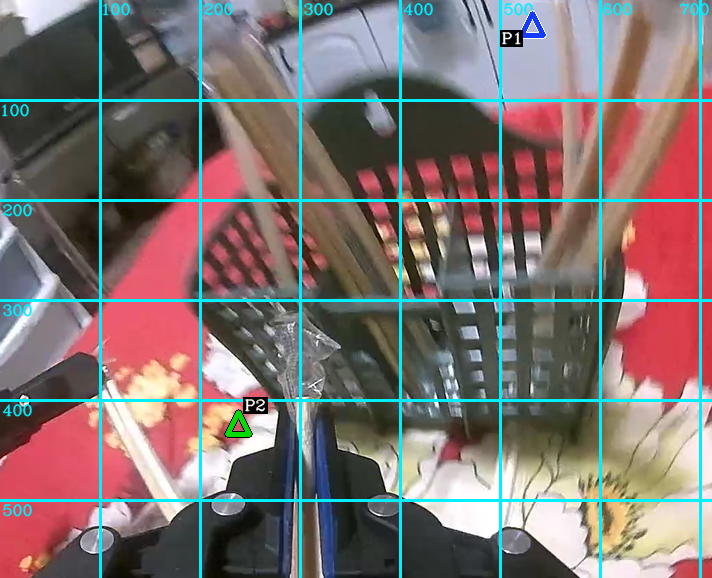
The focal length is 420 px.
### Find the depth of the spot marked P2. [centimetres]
Relative to the camera, the spot marked P2 sits at a depth of 26.3 cm.

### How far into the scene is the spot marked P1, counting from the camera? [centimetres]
From the look of it, the spot marked P1 is 116.5 cm from the camera.

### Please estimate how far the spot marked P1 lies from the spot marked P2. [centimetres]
distance from the spot marked P1 to the spot marked P2 is roughly 154.0 cm

